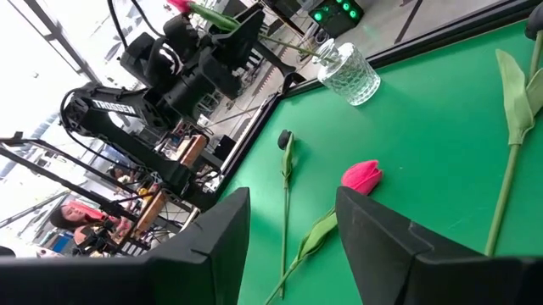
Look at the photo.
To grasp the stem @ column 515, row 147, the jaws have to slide right.
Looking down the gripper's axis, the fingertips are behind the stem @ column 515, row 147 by 4.4 in.
